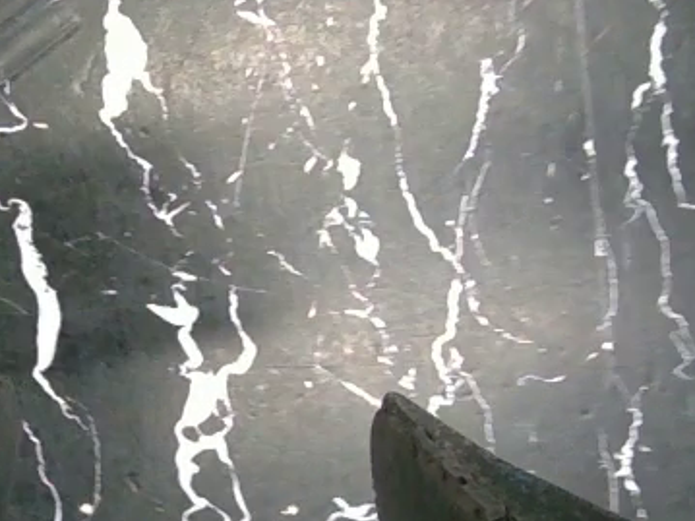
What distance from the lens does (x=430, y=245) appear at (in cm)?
24.7

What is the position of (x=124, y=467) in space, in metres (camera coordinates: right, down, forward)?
(-0.065, 0.060, 0.235)

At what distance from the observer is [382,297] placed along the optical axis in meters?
0.246

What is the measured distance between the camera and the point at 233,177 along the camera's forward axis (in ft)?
0.757

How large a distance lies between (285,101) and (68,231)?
0.069 metres

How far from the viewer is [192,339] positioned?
235 millimetres

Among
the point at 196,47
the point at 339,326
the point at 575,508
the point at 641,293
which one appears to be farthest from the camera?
the point at 641,293

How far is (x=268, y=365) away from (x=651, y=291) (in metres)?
0.116

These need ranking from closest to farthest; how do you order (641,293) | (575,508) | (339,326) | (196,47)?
1. (575,508)
2. (196,47)
3. (339,326)
4. (641,293)

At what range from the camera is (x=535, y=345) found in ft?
0.851

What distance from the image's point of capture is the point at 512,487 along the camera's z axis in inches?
4.06

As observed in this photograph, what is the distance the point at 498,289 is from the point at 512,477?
150 millimetres

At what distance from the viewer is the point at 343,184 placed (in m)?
0.238

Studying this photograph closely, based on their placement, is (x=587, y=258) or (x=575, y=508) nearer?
(x=575, y=508)

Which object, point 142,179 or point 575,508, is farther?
point 142,179

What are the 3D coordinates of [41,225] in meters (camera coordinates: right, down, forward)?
(-0.084, -0.010, 0.220)

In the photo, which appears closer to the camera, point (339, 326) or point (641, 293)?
point (339, 326)

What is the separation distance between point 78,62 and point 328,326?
0.329ft

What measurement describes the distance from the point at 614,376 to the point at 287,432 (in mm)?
100

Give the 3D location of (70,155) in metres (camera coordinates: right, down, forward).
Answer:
(-0.075, -0.029, 0.219)

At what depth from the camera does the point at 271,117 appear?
0.231m

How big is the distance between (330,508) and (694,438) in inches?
4.53

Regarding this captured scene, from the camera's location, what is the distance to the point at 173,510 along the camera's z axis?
24.0 centimetres
